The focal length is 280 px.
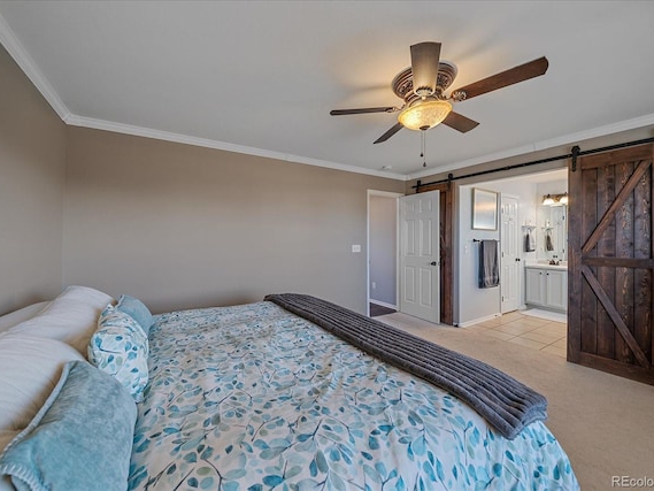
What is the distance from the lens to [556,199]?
5348mm

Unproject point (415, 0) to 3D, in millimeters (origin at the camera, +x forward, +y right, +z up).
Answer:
(1385, 435, 1212)

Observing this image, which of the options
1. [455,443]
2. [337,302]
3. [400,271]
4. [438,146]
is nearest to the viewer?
[455,443]

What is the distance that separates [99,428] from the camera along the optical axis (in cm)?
72

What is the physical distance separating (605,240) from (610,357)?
116cm

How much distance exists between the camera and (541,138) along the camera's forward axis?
320cm

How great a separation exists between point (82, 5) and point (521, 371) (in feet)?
14.1

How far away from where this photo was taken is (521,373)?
2.80 metres

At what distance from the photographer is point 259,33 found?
62.1 inches

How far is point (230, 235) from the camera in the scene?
3358mm

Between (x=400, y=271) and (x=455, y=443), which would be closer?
(x=455, y=443)

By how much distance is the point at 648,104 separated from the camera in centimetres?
243

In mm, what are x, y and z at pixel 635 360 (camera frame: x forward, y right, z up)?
(2718, 2911, -1091)

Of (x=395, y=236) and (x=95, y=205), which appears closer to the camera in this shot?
(x=95, y=205)

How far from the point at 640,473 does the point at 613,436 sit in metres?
0.32

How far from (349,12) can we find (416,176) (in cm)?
368

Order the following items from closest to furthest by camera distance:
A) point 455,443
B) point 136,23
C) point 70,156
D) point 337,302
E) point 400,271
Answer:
1. point 455,443
2. point 136,23
3. point 70,156
4. point 337,302
5. point 400,271

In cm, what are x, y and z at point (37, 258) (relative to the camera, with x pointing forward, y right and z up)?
(201, -218, -10)

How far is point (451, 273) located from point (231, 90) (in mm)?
3787

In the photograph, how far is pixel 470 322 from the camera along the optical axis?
4385 millimetres

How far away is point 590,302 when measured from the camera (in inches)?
118

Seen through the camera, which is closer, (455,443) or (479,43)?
(455,443)

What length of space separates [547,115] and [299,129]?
2.34 metres
